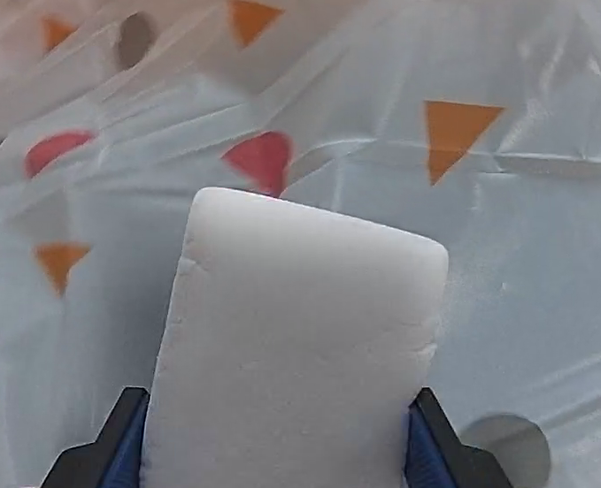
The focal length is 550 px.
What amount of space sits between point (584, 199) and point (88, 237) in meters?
0.182

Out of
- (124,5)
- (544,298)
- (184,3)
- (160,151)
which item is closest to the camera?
(544,298)

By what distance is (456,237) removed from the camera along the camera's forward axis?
0.163 m

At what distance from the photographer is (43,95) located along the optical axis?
0.892 feet

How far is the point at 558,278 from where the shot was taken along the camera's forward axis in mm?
154

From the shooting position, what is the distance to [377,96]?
0.164m

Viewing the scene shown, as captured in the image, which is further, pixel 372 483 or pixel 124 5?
pixel 124 5

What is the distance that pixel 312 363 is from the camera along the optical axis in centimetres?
10.6

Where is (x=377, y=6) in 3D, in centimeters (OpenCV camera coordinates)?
(2.6, -8.0, 16.9)

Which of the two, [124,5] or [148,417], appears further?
[124,5]

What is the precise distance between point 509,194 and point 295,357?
9.8 centimetres

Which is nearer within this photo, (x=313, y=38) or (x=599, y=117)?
(x=599, y=117)

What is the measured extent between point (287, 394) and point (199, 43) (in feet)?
0.593

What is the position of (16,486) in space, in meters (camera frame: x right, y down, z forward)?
(-0.098, 0.084, 0.156)

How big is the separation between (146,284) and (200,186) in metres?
0.041

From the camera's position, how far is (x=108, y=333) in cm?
18.5

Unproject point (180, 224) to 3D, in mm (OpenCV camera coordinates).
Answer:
(-44, -7, 194)

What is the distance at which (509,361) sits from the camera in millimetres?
149

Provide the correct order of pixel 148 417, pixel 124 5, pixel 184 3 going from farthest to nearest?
pixel 124 5
pixel 184 3
pixel 148 417

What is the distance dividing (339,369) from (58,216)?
0.512ft

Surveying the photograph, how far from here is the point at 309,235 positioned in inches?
4.46

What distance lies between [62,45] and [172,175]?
158mm

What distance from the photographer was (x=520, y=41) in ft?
0.533
